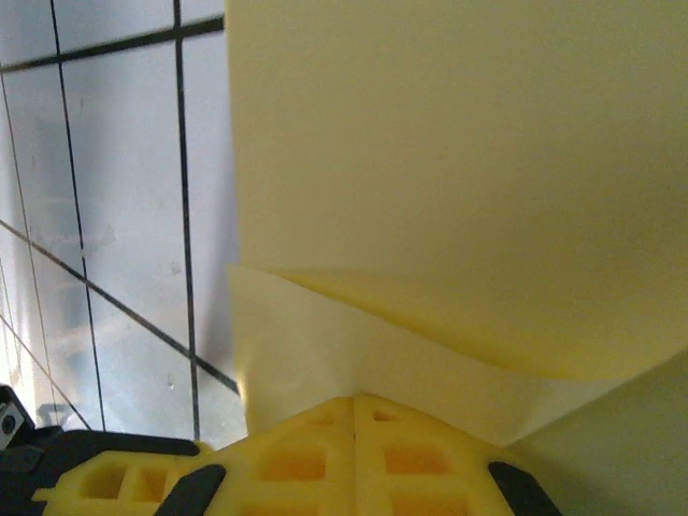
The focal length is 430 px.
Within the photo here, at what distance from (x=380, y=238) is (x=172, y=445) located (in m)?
0.094

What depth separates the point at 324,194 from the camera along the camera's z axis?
0.297 ft

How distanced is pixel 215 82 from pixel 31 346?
1.044 feet

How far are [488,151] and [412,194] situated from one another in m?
0.015

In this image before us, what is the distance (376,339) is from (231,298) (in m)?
0.053

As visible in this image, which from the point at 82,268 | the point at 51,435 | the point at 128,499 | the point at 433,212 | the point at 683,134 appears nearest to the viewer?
the point at 683,134

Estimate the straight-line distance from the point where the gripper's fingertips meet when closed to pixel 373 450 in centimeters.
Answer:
2.7

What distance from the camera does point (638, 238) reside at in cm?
5.5

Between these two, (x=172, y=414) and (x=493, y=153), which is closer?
(x=493, y=153)

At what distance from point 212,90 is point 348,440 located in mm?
92

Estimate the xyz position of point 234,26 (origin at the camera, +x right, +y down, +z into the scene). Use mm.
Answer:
(-26, -56, 100)

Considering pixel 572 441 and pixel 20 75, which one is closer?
pixel 572 441

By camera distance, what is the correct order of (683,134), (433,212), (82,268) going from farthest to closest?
(82,268)
(433,212)
(683,134)

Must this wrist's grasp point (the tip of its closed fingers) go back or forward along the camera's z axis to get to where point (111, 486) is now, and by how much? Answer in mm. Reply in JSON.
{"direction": "forward", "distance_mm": 22}

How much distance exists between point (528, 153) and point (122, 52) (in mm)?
138

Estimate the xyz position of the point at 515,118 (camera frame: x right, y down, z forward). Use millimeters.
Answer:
(25, -21, 62)

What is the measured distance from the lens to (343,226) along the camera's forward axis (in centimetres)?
8.9

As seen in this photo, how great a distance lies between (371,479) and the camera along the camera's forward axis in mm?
59

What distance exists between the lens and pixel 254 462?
0.065 metres

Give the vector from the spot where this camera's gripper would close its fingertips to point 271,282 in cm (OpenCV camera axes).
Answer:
(-2.0, -2.9, 1.4)

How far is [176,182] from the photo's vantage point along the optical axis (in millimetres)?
131

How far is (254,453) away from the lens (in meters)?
0.067

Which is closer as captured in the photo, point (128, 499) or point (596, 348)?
point (596, 348)

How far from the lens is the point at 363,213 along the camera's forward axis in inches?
3.32

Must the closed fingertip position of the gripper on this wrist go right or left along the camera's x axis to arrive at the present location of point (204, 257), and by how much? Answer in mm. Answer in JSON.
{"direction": "left", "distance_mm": 44}

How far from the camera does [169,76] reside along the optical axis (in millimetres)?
123

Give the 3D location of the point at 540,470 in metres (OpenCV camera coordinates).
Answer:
(0.033, 0.034, 0.070)
